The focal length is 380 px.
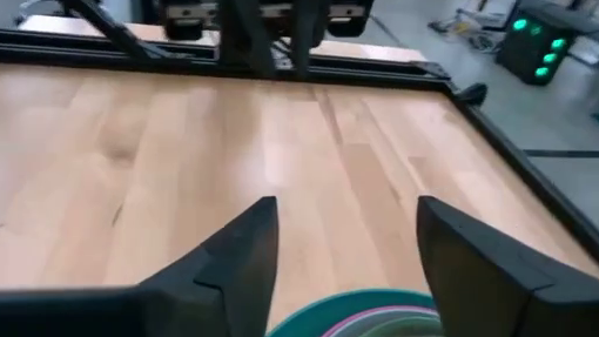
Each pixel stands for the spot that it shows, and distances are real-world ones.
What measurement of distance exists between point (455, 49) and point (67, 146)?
3.784 meters

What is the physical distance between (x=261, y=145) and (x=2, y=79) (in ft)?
1.140

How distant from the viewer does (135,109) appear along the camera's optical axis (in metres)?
0.485

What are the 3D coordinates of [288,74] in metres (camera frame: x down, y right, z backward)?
(-0.151, -0.017, -0.608)

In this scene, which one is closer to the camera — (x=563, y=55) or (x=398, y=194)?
(x=398, y=194)

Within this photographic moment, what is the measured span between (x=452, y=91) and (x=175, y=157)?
1.563 ft

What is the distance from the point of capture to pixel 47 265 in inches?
11.95

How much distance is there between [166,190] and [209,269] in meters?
0.341

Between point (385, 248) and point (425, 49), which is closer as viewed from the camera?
point (385, 248)

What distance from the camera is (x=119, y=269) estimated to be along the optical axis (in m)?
0.311

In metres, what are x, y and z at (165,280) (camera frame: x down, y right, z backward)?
(0.018, -0.022, -0.063)

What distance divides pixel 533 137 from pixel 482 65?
1.183 m

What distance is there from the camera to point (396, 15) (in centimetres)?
412.8

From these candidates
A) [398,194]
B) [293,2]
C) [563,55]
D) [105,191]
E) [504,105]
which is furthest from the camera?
[563,55]

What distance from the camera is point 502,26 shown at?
3.798 meters

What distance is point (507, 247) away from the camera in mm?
72

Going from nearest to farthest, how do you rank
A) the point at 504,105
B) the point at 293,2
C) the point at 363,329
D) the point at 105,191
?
the point at 363,329 → the point at 293,2 → the point at 105,191 → the point at 504,105

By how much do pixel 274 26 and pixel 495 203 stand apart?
1.091 feet

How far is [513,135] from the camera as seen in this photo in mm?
2435

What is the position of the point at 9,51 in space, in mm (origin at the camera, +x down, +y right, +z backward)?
(-160, -393, -517)

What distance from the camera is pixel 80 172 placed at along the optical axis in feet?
1.270

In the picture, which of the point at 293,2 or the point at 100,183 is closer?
the point at 293,2

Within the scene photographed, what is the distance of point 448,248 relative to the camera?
8.4 centimetres
